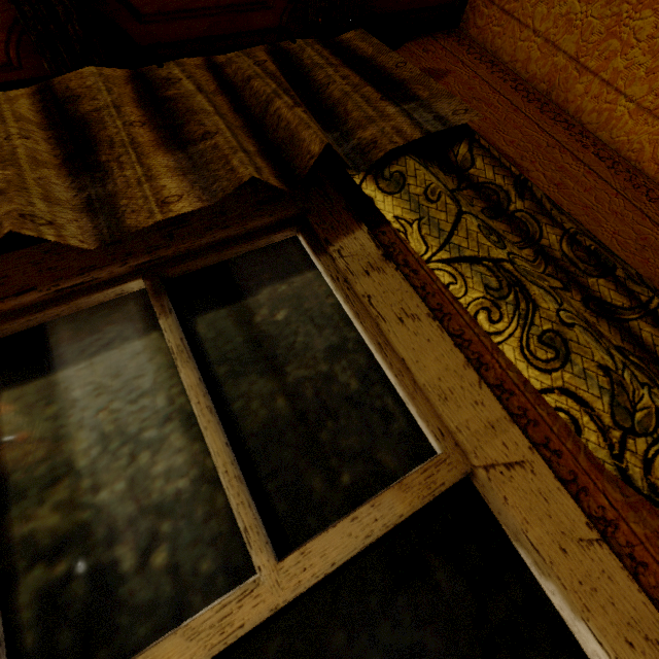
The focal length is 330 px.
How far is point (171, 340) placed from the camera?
720mm

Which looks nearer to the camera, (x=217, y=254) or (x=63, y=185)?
(x=63, y=185)

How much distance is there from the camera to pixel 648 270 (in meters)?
0.94

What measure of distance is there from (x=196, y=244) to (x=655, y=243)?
1.32 m

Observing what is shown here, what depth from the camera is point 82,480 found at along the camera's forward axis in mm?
619

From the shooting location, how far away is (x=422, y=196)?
0.72 m

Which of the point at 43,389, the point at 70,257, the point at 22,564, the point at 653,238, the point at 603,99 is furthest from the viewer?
the point at 603,99

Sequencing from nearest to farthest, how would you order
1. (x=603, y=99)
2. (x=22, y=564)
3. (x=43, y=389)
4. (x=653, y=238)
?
(x=22, y=564) → (x=43, y=389) → (x=653, y=238) → (x=603, y=99)

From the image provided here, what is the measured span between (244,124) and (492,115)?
971 mm

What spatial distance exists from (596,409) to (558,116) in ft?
4.08

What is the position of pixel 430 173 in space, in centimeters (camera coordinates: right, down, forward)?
(23, -36, 76)

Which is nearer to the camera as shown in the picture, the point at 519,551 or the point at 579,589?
the point at 579,589

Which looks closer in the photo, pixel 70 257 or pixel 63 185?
pixel 63 185

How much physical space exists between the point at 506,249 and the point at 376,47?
0.69 meters

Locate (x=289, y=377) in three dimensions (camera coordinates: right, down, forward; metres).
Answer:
(-0.09, 0.11, 0.75)

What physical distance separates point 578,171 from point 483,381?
92 centimetres

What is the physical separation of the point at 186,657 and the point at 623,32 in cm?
193

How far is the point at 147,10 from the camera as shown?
0.99m

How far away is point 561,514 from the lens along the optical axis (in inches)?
23.6

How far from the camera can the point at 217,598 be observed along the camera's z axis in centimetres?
56

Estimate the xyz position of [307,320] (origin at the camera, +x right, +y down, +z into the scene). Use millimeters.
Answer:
(-55, -22, 819)

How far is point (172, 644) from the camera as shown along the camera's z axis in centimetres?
50

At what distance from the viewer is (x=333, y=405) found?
28.8 inches
